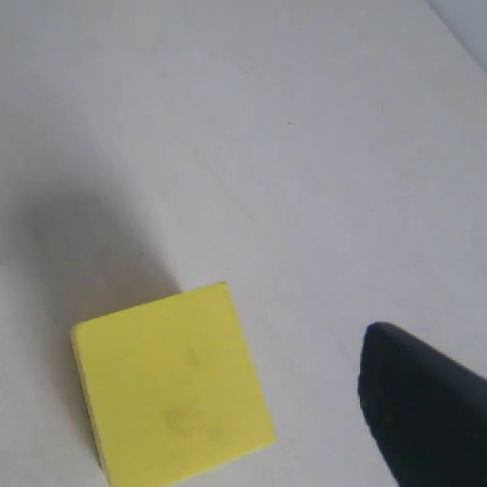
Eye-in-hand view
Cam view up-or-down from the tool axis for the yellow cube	down
